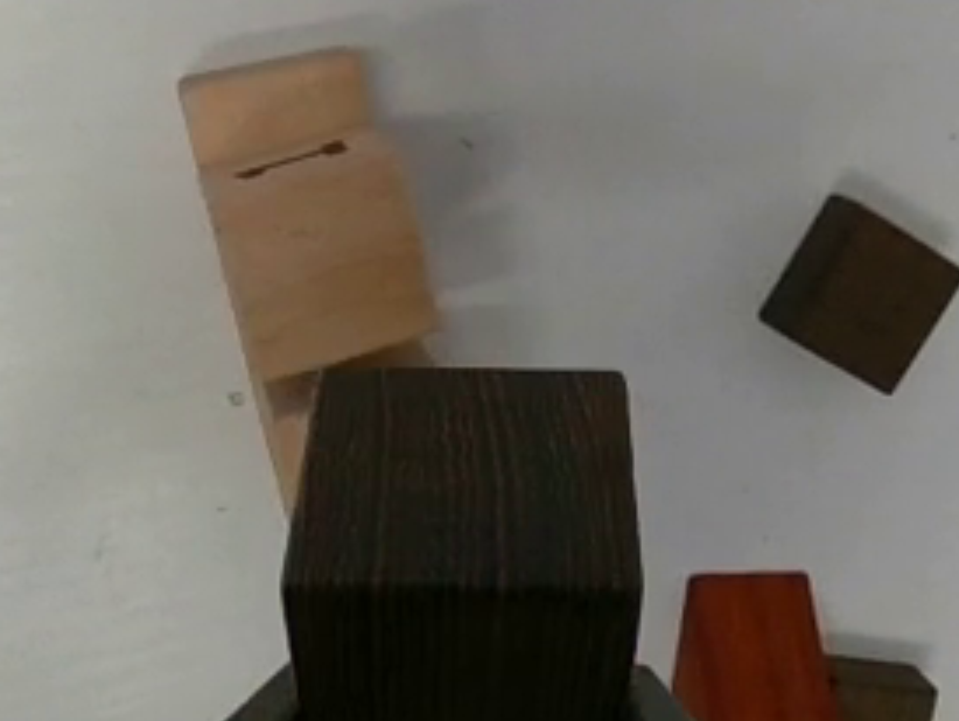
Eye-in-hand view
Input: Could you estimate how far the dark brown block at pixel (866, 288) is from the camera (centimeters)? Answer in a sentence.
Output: I'd say 27.1 cm.
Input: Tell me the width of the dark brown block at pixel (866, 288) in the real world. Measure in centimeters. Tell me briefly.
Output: 3.2 cm, roughly.
